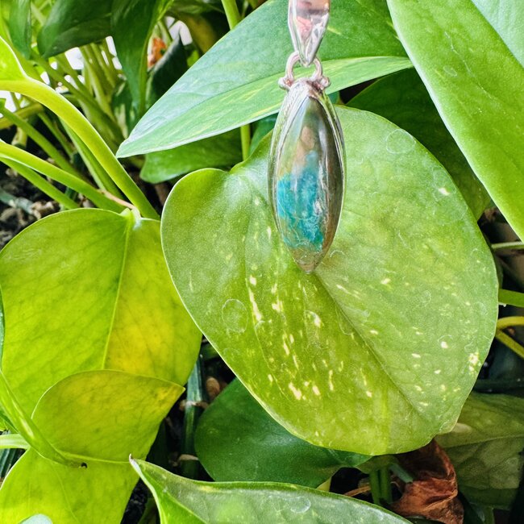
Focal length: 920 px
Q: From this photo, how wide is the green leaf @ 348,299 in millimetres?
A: ~58mm
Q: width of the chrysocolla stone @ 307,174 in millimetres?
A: ~12mm
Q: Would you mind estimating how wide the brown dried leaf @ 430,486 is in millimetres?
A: ~18mm
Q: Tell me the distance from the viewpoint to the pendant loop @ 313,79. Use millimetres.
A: ~155mm
